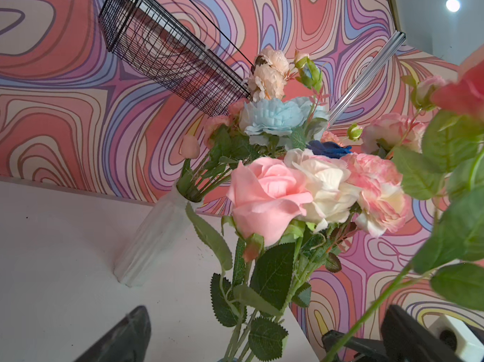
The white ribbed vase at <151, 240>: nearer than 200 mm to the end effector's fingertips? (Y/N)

N

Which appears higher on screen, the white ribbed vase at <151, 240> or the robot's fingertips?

the white ribbed vase at <151, 240>

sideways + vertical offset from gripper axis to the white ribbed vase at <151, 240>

left 226 mm, then down 219 mm

